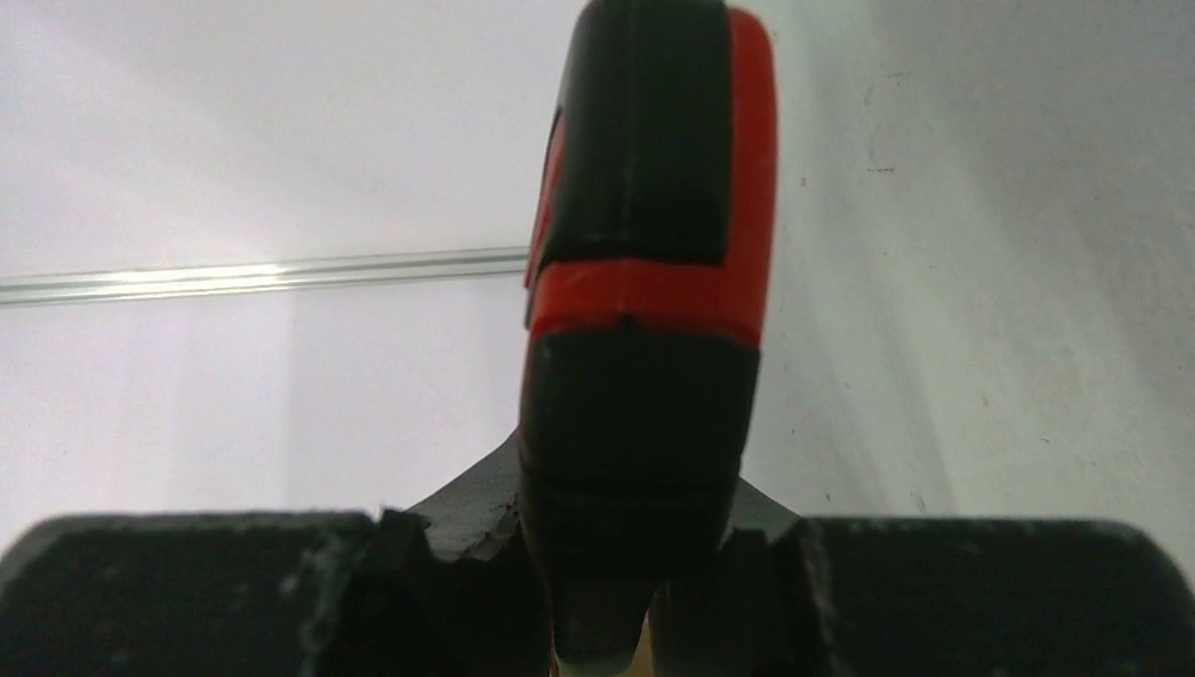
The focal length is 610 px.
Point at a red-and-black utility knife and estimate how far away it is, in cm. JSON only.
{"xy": [657, 193], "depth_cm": 5.4}
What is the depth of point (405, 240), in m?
0.790
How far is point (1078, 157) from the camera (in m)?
0.127
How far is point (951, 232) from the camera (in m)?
0.168
